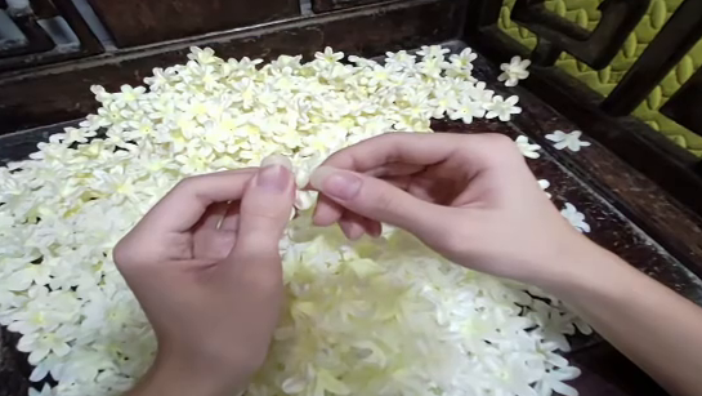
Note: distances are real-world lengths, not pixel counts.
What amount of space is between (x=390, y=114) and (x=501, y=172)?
8.98 inches

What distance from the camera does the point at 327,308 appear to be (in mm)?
207

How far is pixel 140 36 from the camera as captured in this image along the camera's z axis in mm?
367

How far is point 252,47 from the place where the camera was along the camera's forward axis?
0.41m

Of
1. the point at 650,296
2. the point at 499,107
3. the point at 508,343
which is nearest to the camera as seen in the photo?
the point at 650,296

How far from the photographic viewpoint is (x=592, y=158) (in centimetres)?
36.8

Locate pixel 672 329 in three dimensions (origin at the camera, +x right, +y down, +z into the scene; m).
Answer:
(0.137, 0.074, 0.187)

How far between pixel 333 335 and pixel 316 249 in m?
0.06

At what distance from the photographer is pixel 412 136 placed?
0.17 meters

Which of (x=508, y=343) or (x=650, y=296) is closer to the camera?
(x=650, y=296)

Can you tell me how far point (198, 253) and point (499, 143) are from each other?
14.7 centimetres

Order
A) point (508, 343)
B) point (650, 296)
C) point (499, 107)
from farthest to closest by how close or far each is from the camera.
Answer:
1. point (499, 107)
2. point (508, 343)
3. point (650, 296)

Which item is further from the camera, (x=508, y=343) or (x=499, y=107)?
(x=499, y=107)

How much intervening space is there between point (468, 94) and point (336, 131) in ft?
0.48

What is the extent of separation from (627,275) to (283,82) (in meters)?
0.31

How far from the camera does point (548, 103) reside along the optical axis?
0.42 meters

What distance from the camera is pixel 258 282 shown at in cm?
15.5

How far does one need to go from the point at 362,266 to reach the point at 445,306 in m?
0.06

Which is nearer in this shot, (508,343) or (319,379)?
(319,379)

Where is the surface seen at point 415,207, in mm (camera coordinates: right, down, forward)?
(25, 5, 167)

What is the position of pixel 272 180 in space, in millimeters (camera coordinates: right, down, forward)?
(-33, -10, 170)

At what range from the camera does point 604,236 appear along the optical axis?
0.32m

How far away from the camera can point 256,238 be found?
0.527ft
